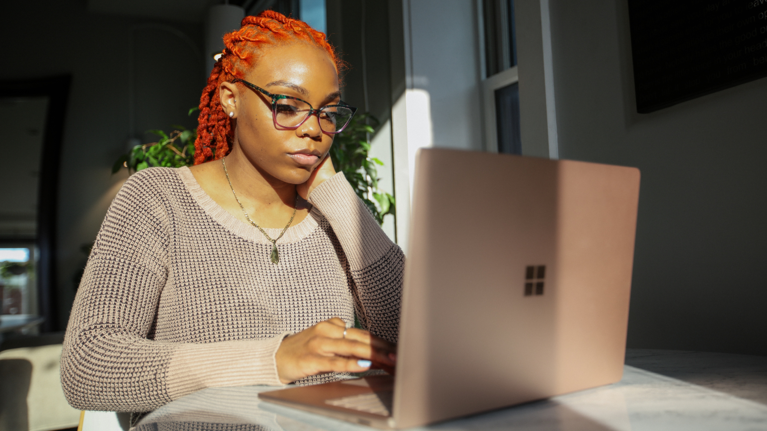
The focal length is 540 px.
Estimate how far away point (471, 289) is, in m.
0.525
